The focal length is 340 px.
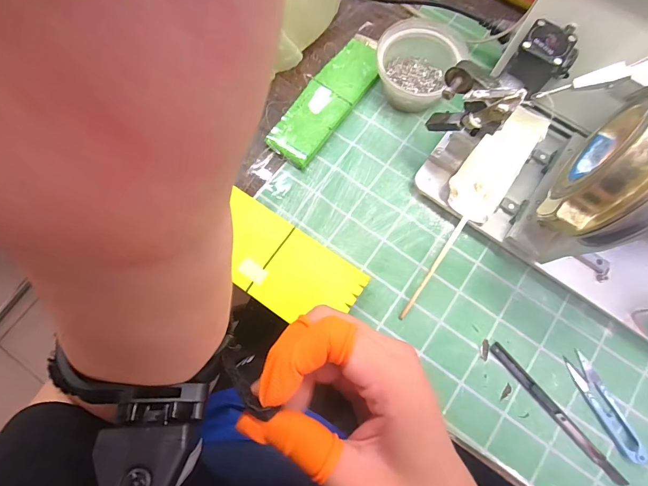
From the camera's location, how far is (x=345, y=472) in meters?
0.16

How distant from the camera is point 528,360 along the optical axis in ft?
1.12

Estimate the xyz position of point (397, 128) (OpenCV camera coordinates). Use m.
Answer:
(0.089, -0.138, 0.414)

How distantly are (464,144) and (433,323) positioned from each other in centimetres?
18.5

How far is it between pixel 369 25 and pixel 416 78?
0.376ft

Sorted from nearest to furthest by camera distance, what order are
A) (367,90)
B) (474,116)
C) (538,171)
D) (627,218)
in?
(627,218)
(474,116)
(538,171)
(367,90)

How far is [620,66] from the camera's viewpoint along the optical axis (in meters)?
0.23

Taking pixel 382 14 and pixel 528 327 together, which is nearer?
pixel 528 327

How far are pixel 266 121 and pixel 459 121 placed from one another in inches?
8.52

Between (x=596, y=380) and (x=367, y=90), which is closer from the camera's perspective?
(x=596, y=380)

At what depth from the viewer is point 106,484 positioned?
0.12 metres

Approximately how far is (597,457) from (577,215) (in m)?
0.25

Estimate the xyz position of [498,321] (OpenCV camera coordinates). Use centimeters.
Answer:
(18.0, 8.1, 35.3)

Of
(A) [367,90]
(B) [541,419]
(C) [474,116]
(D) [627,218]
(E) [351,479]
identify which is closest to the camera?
(E) [351,479]

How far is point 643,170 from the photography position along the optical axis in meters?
0.20

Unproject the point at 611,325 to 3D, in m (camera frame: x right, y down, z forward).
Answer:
(0.297, 0.085, 0.351)

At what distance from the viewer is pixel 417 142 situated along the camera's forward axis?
410 mm

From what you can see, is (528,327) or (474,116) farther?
(528,327)

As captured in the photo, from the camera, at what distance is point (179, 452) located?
0.438 ft

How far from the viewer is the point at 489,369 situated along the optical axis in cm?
34.0

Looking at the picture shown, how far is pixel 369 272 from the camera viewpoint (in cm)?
36.4

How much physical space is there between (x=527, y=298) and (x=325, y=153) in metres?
0.27

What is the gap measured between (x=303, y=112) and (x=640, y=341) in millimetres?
429
